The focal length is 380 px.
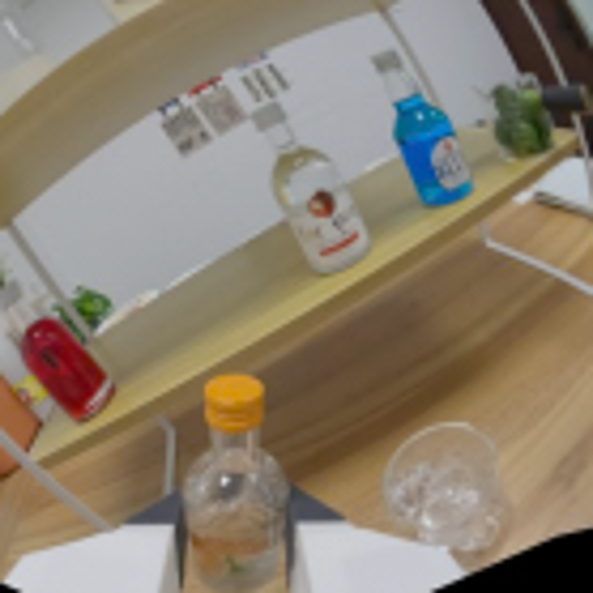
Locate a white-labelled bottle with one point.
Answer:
[313, 211]

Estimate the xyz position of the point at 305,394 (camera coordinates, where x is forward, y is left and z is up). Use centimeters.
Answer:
(38.6, -1.1, -10.3)

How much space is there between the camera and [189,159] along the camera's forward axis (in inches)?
71.45

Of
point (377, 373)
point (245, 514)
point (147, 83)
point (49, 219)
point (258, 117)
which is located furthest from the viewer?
point (49, 219)

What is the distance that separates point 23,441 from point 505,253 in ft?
2.873

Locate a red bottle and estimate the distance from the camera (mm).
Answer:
(66, 364), 187 mm

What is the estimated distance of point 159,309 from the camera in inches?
12.80

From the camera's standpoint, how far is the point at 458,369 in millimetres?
313

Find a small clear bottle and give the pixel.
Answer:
(236,518)

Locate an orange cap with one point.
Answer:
(236, 403)

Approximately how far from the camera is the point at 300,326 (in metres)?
0.192

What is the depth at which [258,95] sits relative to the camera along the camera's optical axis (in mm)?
1774

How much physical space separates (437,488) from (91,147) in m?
0.361

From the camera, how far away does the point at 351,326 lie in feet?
1.491

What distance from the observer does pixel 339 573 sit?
6.5 centimetres

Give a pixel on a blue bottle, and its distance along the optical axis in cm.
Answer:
(428,151), 19.7 cm

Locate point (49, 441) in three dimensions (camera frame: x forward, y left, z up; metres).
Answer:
(0.198, 0.163, -0.100)

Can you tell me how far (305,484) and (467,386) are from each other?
0.161m

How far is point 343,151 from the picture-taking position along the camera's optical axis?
200.0 cm

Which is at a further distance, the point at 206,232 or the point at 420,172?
the point at 206,232

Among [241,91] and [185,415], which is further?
[241,91]

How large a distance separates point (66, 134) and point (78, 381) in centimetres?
16.3
